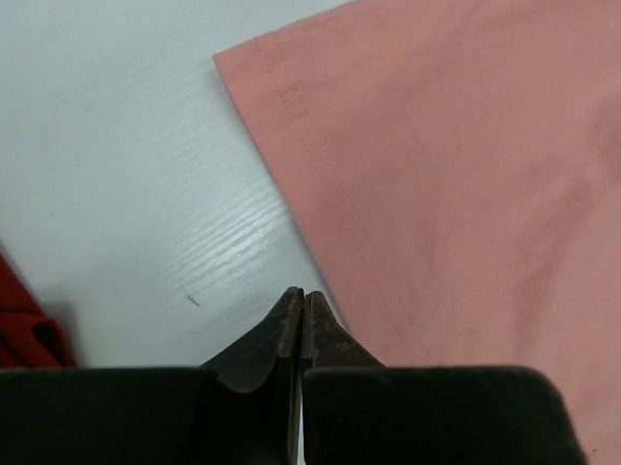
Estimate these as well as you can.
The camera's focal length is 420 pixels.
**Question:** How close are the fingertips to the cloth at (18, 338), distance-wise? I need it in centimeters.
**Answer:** Distance is 12.4 cm.

